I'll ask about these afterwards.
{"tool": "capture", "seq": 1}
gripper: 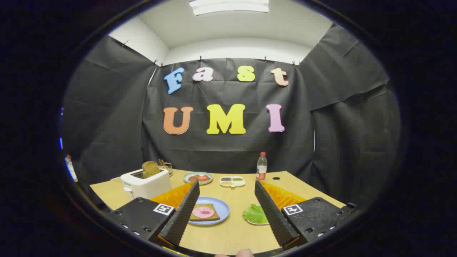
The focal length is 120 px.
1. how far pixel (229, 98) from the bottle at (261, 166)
Best guess: 75.0 cm.
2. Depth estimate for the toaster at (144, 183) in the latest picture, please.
23.5 cm.
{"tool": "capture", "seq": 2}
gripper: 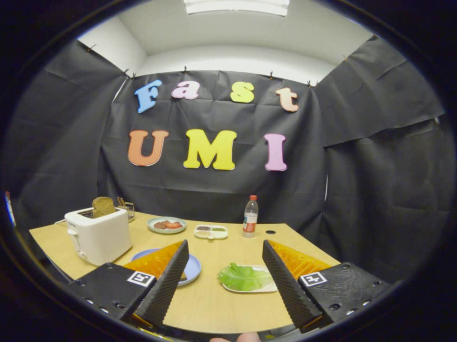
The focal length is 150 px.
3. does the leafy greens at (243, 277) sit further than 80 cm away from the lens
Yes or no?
no
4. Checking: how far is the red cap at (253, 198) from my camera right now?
That's 67.0 cm.
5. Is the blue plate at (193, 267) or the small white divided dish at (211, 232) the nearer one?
That's the blue plate.
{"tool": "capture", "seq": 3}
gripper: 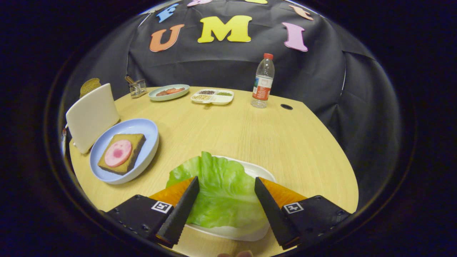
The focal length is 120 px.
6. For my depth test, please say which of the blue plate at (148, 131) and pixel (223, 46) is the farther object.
Looks like pixel (223, 46).
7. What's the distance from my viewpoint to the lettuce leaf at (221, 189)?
13.5 cm or so.
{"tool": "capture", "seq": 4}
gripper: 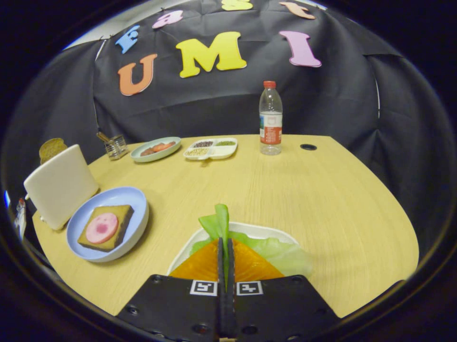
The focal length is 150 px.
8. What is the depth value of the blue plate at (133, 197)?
I'd say 26.8 cm.
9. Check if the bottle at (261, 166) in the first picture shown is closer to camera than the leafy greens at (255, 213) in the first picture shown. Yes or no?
no
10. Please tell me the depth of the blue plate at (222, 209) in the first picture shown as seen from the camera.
It's about 34.6 cm away.
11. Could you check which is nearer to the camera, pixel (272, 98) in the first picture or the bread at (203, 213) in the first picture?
Pretty sure it's the bread at (203, 213) in the first picture.
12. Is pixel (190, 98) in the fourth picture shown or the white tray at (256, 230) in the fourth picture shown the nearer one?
I'd say the white tray at (256, 230) in the fourth picture shown.
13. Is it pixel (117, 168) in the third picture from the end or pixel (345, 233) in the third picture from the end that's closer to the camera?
Pixel (345, 233) in the third picture from the end is closer to the camera.
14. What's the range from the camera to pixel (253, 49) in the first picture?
The camera is 106.1 cm from pixel (253, 49) in the first picture.
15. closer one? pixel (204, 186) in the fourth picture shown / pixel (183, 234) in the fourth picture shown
Pixel (183, 234) in the fourth picture shown, I think.
